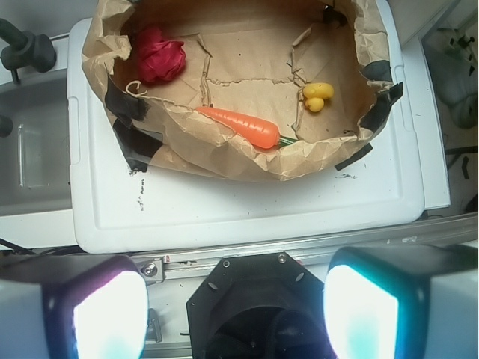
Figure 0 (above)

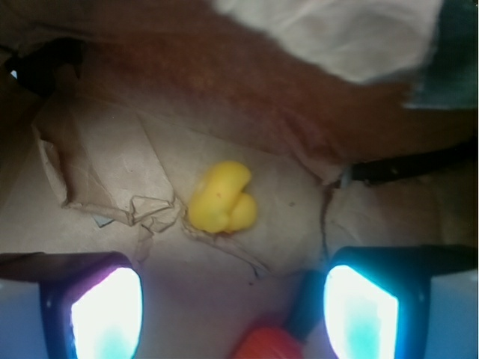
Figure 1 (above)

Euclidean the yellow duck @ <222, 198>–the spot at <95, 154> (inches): 2.6
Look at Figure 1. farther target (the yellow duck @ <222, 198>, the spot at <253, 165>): spot at <253, 165>
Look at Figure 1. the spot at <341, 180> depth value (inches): 4.6
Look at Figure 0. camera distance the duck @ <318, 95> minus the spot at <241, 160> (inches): 3.9
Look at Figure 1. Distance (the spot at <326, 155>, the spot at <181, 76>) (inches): 3.2
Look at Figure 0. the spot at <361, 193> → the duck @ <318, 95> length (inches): 4.7
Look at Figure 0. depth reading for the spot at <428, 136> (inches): 11.0
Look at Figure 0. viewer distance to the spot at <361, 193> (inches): 10.8
